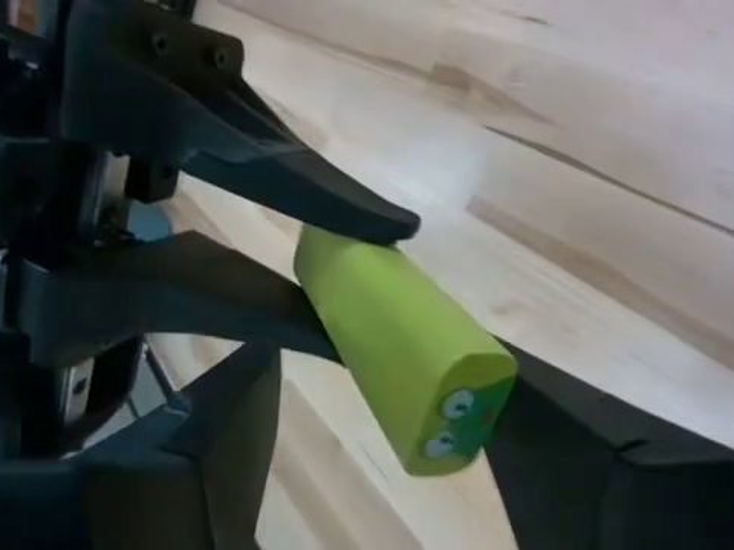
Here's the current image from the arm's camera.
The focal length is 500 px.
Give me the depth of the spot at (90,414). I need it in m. 0.156 meters from the camera.
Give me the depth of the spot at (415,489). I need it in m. 0.297 meters from the camera.
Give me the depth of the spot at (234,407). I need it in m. 0.069 meters from the camera.
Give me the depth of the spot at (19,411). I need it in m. 0.129 meters from the camera.
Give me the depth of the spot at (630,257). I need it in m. 0.221 meters from the camera.
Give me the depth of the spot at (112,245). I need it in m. 0.129 meters from the camera.
